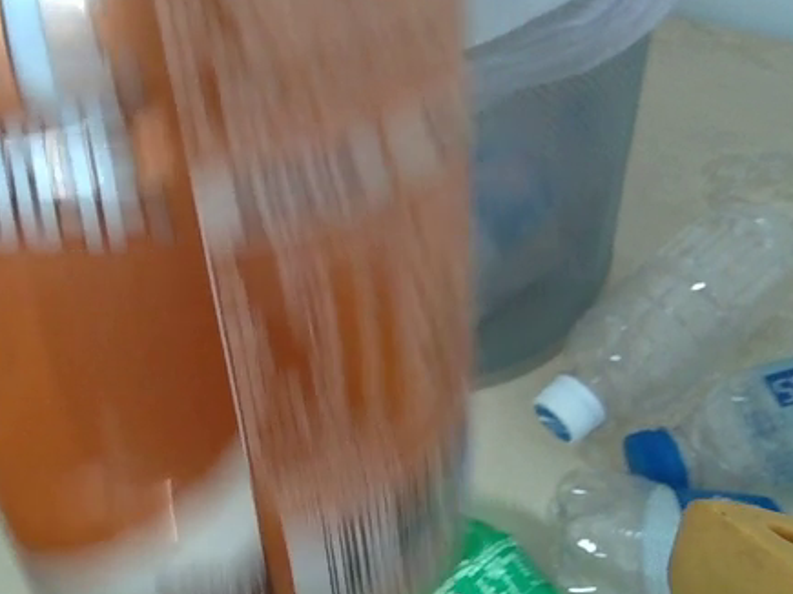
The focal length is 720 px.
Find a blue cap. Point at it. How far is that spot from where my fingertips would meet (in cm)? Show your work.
Where the fingertips would meet: at (309, 533), depth ≈ 9.4 cm
Blue cap: at (655, 460), depth ≈ 33.4 cm
Ahead = object depth - fingertip depth = 33.4 - 9.4 = 24.0 cm
Right of the fingertips ≈ 16.4 cm
Down from the fingertips ≈ 5.3 cm
Straight-line distance = √(ahead² + right² + down²) = √(24.0² + 16.4² + 5.3²) = 29.5 cm
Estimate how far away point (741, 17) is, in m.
0.56
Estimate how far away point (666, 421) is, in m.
0.36
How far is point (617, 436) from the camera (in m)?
0.39
